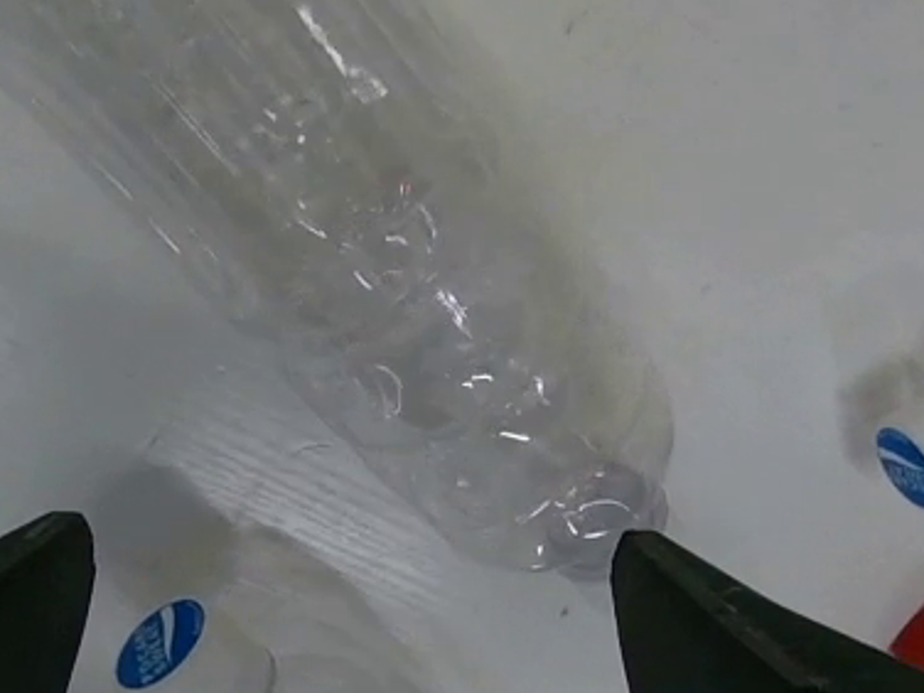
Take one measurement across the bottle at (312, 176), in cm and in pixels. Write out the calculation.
Real size ≈ 7.4 cm
Endpoints: (201, 285), (446, 47)
Size in the image = √((446 - 201)² + (285 - 47)²) = 342 px
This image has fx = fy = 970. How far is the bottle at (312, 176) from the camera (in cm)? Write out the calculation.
Depth = focal length · real size / size in the image = 970 · 7.4 / 342 = 21.0 cm
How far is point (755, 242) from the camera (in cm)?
25.3
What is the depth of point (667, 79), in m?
0.226
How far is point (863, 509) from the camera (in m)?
0.309
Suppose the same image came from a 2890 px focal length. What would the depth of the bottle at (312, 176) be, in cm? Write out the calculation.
Depth = focal length · real size / size in the image = 2890 · 7.4 / 342 = 62.5 cm
